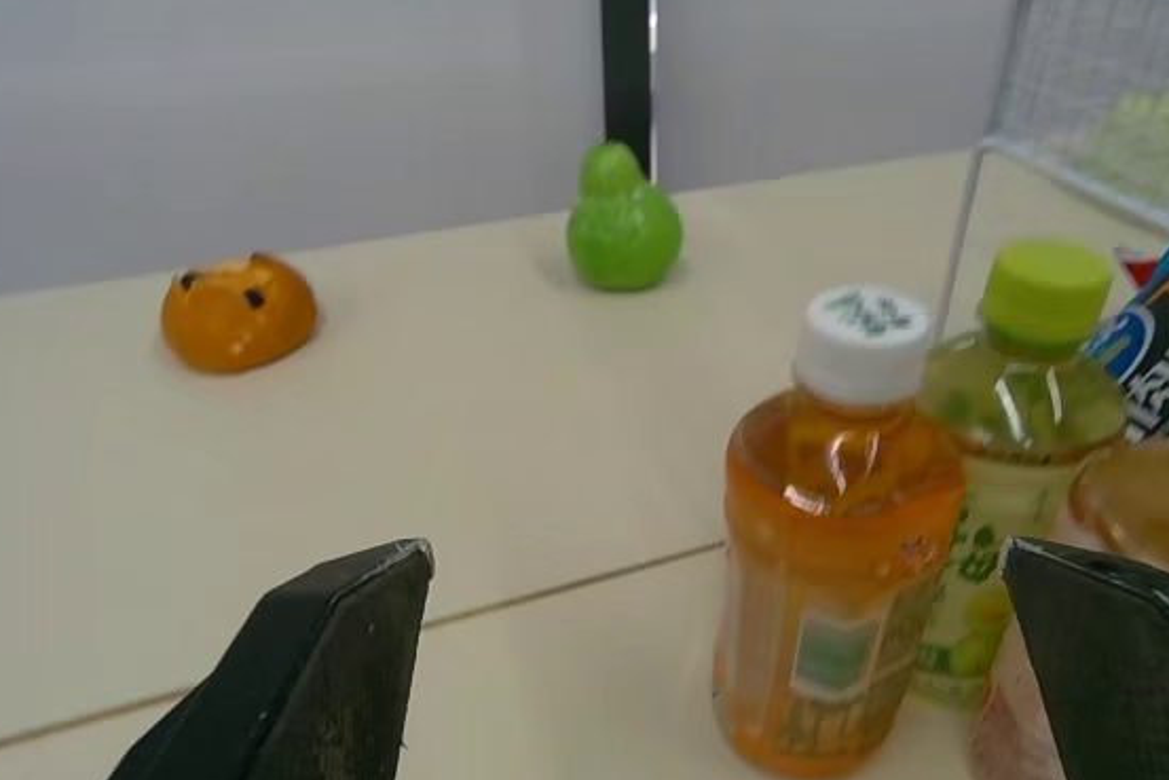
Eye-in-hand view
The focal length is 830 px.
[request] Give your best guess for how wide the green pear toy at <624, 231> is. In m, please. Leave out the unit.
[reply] 0.066
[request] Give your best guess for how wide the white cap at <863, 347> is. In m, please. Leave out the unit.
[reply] 0.028
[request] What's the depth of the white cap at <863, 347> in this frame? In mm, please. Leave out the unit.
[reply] 186
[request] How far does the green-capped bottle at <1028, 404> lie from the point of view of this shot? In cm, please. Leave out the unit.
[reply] 22.0
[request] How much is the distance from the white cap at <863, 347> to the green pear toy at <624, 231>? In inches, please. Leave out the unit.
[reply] 13.6
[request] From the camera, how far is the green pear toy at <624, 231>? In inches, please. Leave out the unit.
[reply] 19.8
